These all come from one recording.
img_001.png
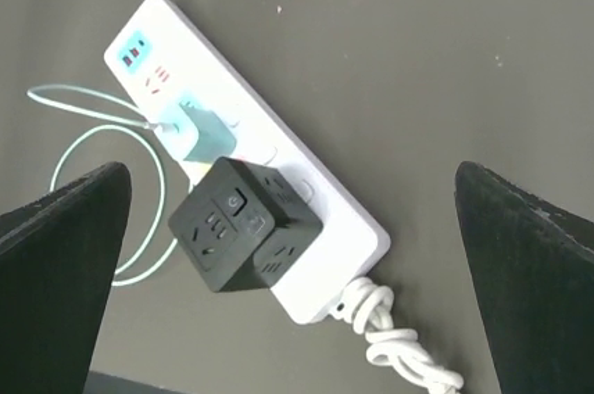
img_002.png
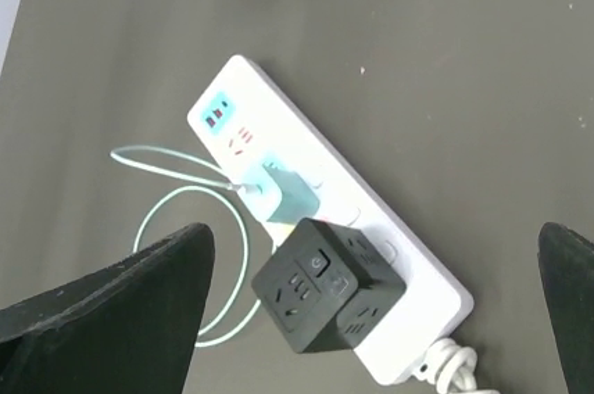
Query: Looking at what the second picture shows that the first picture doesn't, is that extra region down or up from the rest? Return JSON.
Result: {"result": "up"}
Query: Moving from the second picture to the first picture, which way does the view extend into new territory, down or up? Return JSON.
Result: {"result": "down"}
